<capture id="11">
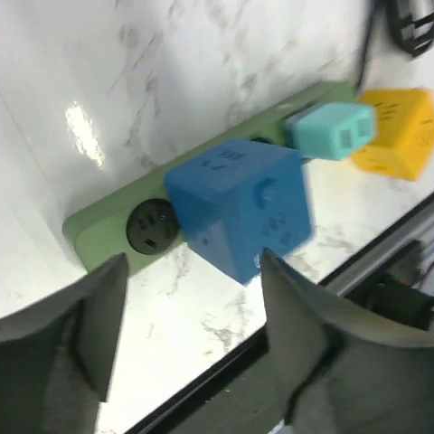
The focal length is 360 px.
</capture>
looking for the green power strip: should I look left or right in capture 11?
left
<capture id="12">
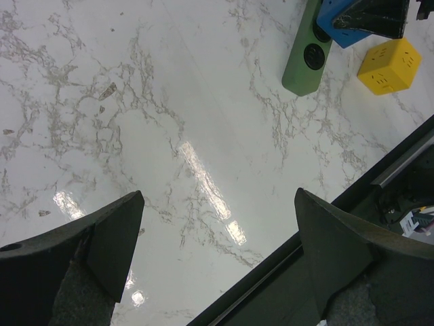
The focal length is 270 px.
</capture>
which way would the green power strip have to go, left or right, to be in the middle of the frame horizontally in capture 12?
left
